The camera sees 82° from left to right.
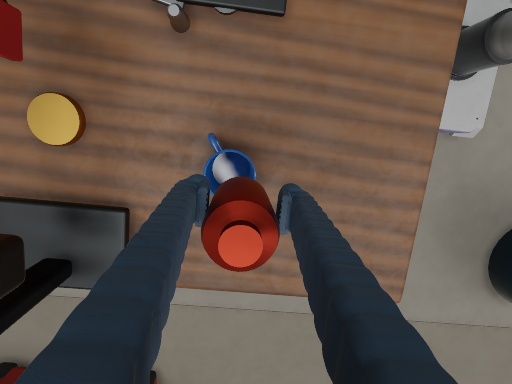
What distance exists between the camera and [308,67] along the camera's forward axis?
1.875 feet

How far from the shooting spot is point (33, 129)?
55.3cm

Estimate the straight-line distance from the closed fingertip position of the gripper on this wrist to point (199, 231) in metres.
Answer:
0.348

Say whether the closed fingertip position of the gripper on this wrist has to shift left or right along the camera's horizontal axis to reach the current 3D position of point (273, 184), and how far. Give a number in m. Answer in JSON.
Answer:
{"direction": "right", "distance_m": 0.049}

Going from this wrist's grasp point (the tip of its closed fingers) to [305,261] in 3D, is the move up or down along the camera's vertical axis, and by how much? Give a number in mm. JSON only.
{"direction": "down", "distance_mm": 30}

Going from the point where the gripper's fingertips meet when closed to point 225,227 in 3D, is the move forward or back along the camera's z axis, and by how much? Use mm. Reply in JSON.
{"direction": "back", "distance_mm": 59}

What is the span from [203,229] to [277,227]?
0.212ft

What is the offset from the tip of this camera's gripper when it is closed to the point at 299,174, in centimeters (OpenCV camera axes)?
(10.3, -4.8, 30.9)

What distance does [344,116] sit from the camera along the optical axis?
59.3cm

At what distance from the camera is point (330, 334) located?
0.109m

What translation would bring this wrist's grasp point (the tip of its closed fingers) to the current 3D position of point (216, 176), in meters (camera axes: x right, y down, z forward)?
(-0.067, -0.043, 0.296)

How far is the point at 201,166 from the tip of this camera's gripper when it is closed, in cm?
31.9

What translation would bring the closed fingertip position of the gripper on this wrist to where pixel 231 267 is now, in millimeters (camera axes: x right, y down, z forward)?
(-9, 55, -41)

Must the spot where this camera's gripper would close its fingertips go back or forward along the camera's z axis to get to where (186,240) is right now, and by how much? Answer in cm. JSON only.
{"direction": "back", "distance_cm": 10.3}

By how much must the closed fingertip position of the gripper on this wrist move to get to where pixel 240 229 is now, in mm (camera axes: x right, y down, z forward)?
(1, 18, -68)

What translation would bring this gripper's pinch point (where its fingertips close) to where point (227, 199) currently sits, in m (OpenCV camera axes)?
(-0.012, -0.005, -0.045)

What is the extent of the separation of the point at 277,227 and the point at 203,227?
0.213 feet

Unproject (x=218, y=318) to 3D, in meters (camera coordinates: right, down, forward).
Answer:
(-0.199, 0.672, 1.572)

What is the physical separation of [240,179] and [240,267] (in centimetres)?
11.8

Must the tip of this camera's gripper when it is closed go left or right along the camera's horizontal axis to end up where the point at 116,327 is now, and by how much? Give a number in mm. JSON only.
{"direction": "left", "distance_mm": 24}
